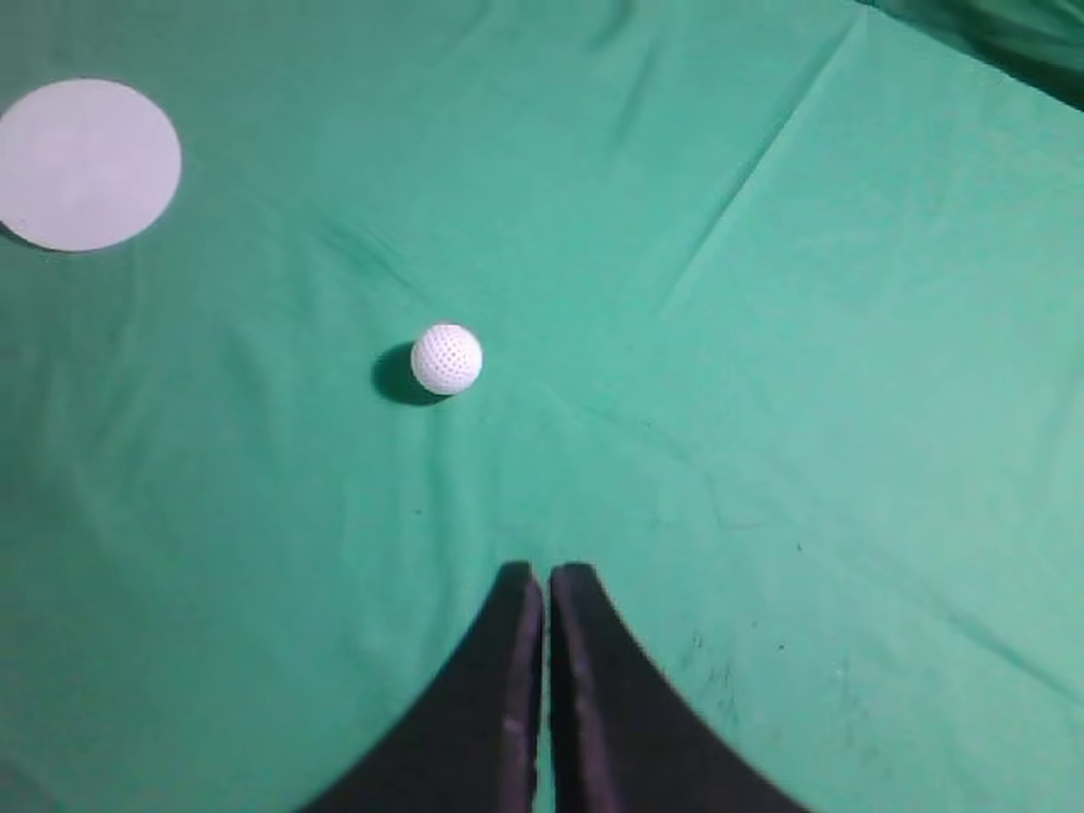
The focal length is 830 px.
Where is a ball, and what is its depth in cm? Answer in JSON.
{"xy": [447, 359], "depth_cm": 45.8}
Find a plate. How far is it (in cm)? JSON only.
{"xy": [85, 163], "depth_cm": 54.1}
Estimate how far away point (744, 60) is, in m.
0.581
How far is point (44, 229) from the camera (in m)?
0.526
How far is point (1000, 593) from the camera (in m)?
0.450
